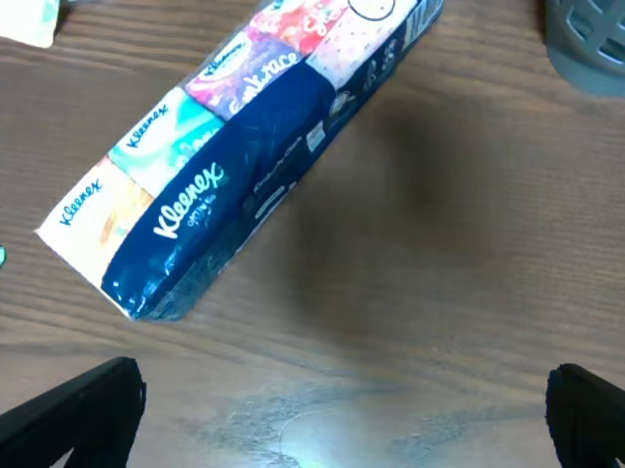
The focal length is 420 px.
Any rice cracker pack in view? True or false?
false

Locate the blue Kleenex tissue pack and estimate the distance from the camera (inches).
(225, 170), 8.6 in

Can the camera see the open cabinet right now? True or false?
false

